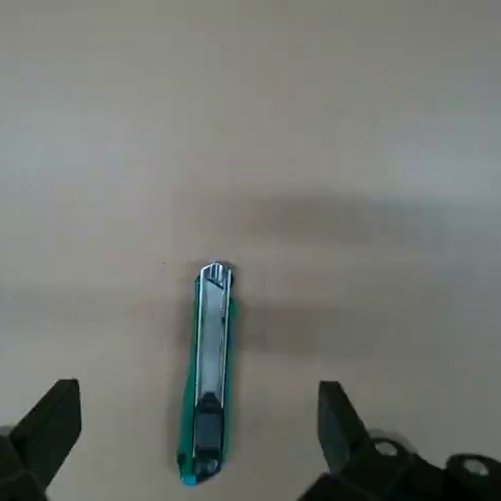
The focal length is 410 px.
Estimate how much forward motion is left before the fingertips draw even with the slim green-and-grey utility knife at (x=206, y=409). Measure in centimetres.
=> 12.3
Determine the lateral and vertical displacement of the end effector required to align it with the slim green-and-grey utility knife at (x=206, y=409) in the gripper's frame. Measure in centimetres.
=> 0.6 to the left, 7.5 down
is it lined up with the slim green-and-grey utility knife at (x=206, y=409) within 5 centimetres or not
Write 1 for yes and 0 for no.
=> 0
